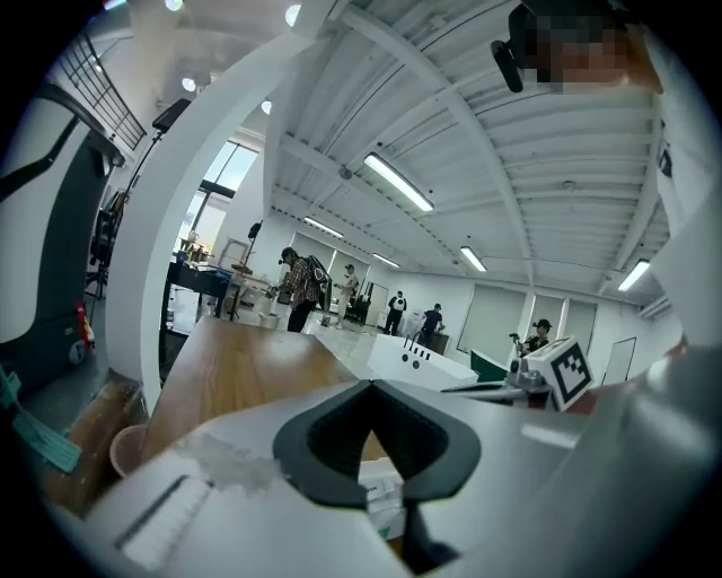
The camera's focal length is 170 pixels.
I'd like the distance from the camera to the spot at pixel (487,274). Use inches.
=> 159.8 in
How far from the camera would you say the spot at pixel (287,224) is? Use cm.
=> 493.4 cm
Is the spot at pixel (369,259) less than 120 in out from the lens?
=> no
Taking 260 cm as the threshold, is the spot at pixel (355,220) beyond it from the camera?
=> yes
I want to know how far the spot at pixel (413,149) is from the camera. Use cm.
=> 162.3 cm
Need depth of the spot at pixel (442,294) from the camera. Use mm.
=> 4824 mm
